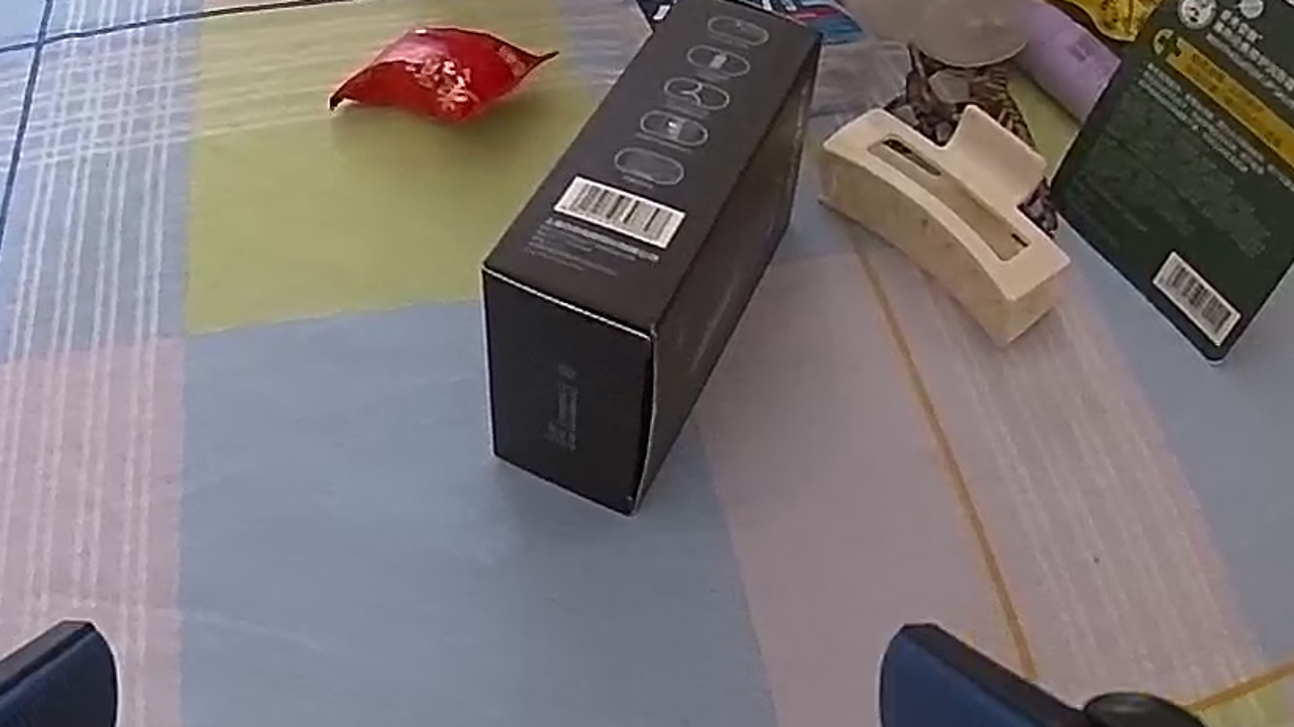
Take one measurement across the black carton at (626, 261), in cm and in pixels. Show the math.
Real span: about 14.0 cm
Edges: (520, 465), (759, 11)
Span in the image = sqrt((759 - 520)^2 + (465 - 11)^2) = 513 px
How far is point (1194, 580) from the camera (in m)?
0.281
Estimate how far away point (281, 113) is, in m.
0.424
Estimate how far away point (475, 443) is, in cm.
32.8
